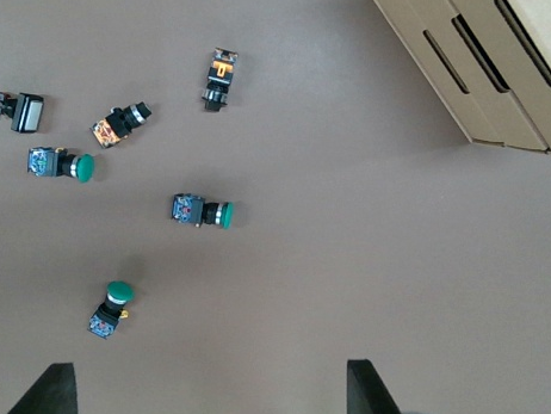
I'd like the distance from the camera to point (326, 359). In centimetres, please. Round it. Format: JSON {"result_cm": 69}
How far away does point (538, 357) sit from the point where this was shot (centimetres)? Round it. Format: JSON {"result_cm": 71}
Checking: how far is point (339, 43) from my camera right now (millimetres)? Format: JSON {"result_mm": 598}
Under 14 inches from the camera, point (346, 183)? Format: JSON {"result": false}
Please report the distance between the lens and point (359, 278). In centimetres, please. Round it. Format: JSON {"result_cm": 67}
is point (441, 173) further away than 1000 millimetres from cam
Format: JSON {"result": false}
